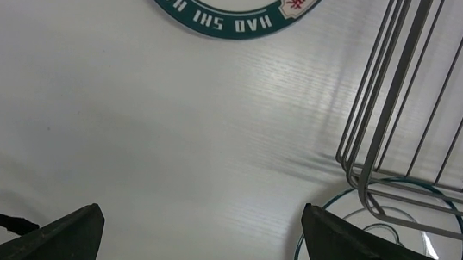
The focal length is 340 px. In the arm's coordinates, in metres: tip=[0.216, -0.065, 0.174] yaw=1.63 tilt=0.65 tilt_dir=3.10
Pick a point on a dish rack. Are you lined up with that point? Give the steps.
Dish rack: pixel (416, 127)
Where the gripper would land, going straight down: (194, 148)
Error right in the image ≈ 0.212 m
Error up in the image ≈ 0.015 m
Image right, in the arm's axes = (cos(yaw), sin(yaw)) = (cos(1.63), sin(1.63)) = (-0.059, 0.998)
Image up, in the arm's axes = (-sin(yaw), cos(yaw)) = (-0.998, -0.059)
Move = error right · image right + error up · image up = 0.212 · (-0.059, 0.998) + 0.015 · (-0.998, -0.059) = (-0.027, 0.211) m
New position = tip + move = (0.216, -0.065) + (-0.027, 0.211) = (0.189, 0.146) m
Distance to move = √((-0.027)² + 0.211²) = 0.213 m
Lined up (within 0.02 m)? 0.213 ≥ 0.02, so no
